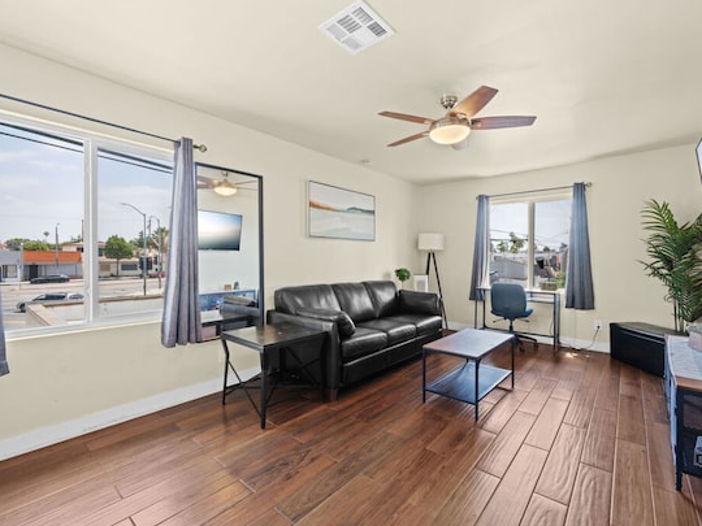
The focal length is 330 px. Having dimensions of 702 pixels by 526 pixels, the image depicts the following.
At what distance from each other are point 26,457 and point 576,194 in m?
5.87

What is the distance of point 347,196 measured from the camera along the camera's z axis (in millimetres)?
4496

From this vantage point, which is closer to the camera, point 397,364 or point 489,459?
point 489,459

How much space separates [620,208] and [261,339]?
4.55 metres

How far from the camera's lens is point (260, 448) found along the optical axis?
2.15m

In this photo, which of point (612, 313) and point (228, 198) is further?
point (612, 313)

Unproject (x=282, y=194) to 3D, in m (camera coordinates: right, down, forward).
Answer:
(-0.75, -0.76, 3.69)

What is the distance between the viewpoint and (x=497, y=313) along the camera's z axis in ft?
14.7

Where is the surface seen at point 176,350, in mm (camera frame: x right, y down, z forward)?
(-1464, 729, 2804)

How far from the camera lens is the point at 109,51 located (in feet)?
6.90

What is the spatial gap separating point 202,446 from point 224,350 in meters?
0.95

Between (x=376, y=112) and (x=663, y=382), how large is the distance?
3716 millimetres

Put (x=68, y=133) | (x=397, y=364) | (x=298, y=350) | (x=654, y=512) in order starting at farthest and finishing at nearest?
(x=397, y=364) > (x=298, y=350) > (x=68, y=133) > (x=654, y=512)

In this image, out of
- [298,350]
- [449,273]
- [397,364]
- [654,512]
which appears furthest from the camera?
[449,273]

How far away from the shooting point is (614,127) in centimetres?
327

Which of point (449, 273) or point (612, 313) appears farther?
point (449, 273)

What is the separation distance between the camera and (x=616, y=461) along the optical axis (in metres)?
2.01

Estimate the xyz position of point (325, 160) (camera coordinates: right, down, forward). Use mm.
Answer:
(-318, -1293, 4202)

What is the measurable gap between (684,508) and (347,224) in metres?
3.74

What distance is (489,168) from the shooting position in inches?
186

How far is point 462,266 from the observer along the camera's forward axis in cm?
555

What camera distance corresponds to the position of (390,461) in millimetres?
2007

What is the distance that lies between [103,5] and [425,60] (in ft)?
5.98
